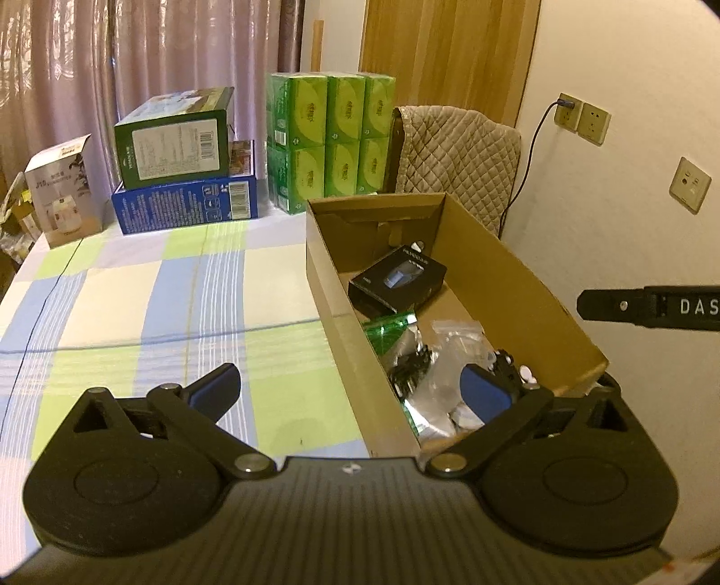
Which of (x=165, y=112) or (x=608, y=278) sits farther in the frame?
(x=608, y=278)

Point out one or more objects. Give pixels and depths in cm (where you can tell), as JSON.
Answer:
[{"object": "green carton", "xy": [173, 144], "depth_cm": 45.7}, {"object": "white appliance carton", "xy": [61, 193]}, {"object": "black product box", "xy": [398, 279], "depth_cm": 44.7}]

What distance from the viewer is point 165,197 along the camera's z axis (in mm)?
508

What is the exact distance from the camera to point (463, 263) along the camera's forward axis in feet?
1.551

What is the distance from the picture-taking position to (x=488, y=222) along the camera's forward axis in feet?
3.093

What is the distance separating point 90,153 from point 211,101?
0.256 meters

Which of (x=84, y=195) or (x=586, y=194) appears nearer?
(x=84, y=195)

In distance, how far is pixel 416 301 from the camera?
0.432m

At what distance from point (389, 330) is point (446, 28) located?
2.373 ft

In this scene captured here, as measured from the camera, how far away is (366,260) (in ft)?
1.671

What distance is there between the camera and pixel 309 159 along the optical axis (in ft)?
1.905

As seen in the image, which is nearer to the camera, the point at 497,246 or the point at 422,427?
the point at 422,427

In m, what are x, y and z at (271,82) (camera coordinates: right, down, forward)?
(-0.149, -0.366, 0.506)

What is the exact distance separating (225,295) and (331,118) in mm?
360

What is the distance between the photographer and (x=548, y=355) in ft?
1.100

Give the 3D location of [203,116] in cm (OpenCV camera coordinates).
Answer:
(-24.0, -27.4, 44.6)

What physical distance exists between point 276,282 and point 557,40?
3.050 ft

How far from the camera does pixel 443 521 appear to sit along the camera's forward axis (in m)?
0.046
